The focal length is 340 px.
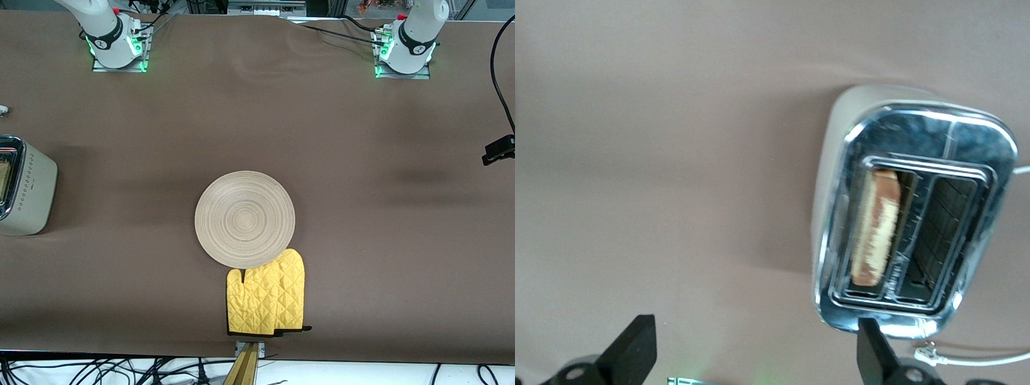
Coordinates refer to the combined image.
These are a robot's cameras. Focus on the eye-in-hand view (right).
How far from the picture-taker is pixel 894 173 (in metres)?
0.30

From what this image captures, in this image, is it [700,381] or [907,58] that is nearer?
[907,58]

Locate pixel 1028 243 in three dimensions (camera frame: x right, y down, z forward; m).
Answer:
(0.386, 0.078, 0.498)

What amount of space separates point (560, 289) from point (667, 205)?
0.28 m

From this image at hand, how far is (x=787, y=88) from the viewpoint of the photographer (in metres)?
0.45

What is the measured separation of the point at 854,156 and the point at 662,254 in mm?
390

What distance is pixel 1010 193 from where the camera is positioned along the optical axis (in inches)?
18.53

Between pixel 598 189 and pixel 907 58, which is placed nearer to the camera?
pixel 907 58

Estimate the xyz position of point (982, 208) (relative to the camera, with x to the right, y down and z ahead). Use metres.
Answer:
(0.186, 0.014, 0.297)

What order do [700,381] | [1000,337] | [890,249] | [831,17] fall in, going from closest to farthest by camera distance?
[890,249], [831,17], [1000,337], [700,381]

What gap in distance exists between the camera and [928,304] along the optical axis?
346mm

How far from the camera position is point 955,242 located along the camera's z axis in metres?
0.32

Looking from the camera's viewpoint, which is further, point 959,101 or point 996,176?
point 959,101

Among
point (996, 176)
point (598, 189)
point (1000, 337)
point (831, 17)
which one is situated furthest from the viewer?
point (1000, 337)

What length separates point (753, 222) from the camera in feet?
1.72

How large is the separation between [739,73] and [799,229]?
0.24 meters

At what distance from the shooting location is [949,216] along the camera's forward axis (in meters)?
0.33

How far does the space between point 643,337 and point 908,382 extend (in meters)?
0.10

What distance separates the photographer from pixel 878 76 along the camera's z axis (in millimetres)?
429

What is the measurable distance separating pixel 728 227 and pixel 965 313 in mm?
418

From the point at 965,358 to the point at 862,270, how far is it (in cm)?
44.1

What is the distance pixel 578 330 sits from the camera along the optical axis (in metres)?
0.64

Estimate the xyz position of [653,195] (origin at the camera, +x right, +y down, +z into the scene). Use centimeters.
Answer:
(-17.9, 0.5, 52.0)
